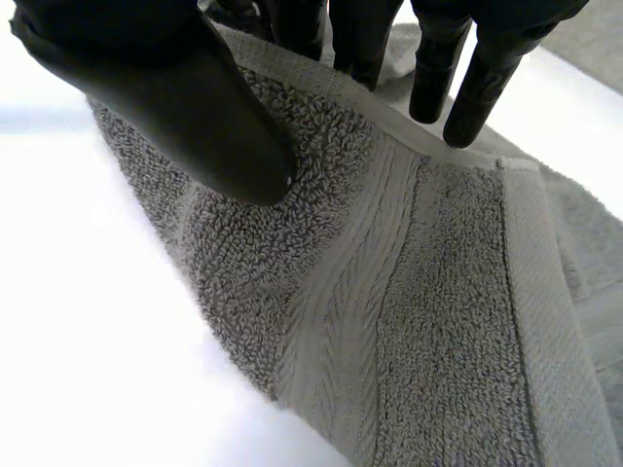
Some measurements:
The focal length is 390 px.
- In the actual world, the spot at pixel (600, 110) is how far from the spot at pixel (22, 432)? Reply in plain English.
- Just about 71.2 cm.
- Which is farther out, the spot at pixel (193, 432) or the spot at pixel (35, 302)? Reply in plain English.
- The spot at pixel (35, 302) is deeper.
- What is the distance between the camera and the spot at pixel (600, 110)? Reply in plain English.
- Approximately 53.2 cm.
